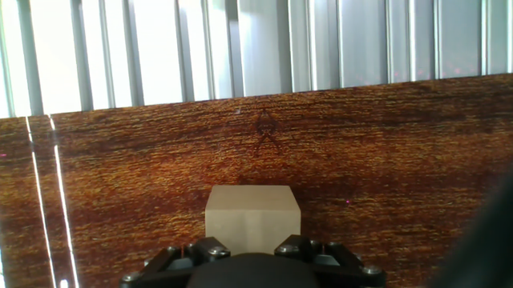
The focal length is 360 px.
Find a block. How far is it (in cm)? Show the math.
Location: (252, 219)
Edges: (205, 220), (300, 220)
Size in pixels = 300 − 205 = 95 px
True size ≈ 5.1 cm
Depth = focal length × true size / size in pixels = 360 × 5.1 / 95 = 19.3 cm
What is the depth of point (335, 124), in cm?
29.5
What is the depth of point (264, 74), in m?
0.292
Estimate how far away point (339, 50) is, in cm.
29.1
